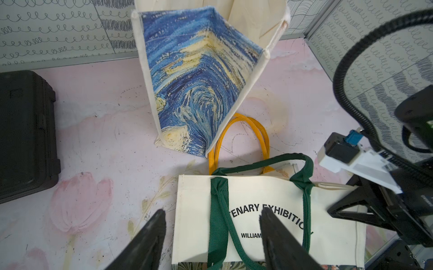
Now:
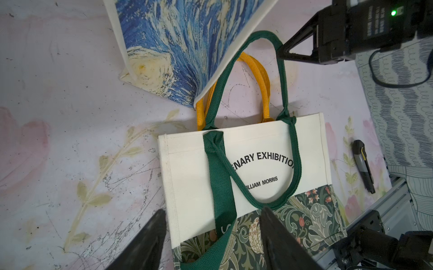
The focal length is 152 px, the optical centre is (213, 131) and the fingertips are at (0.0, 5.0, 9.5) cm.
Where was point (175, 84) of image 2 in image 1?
[191, 143]
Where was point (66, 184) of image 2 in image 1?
[121, 222]
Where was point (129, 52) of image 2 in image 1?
[162, 130]
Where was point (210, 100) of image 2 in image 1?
[217, 150]
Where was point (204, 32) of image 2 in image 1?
[206, 114]
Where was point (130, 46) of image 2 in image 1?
[163, 127]
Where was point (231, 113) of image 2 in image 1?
[235, 157]
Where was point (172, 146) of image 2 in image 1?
[187, 184]
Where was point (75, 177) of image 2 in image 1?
[126, 216]
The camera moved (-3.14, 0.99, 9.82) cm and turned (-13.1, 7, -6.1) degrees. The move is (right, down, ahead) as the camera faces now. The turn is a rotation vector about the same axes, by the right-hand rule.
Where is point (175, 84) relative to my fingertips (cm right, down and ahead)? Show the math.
In image 1: (191, 143)
Lens distortion: small, but non-square pixels can throw off triangulation
Depth by eye: about 25.8 cm
Right of the camera: about -6.5 cm
Down from the camera: about -7.4 cm
Offset = (right, down, depth) - fingertips = (-6.5, -7.4, 25.8) - (0.0, 5.0, 9.5) = (-6.5, -12.4, 16.3) cm
Between the fingers? no
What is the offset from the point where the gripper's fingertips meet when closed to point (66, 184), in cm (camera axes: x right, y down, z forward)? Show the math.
In image 1: (121, 222)
Lens distortion: small
Corrected for the turn = (121, 222) rotated by (13.1, -7, 6.1) degrees = (97, 175)
Disparity in x = 97 - 66 = 31 px
Pixels from centre = 97 - 213 = -116 px
Depth = (focal length * move right - pixels from centre * move ahead) / disparity = (152 * (-3.14) - (-116) * 9.82) / 31 = (-477.28 - (-1139.12)) / 31 = 661.84 / 31 = 21.3 cm
Right of the camera: about -20.7 cm
Down from the camera: about 7.0 cm
Offset = (right, down, depth) - fingertips = (-20.7, 7.0, 21.3) - (0.0, 5.0, 9.5) = (-20.7, 2.0, 11.8) cm
Between the fingers? no
